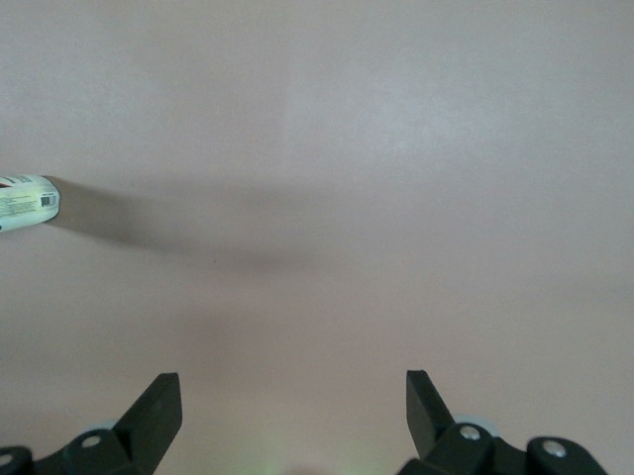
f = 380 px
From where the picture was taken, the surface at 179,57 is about 52.8cm away.
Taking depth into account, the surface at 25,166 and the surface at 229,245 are 32.8cm apart.
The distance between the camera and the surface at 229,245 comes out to 58.7cm.
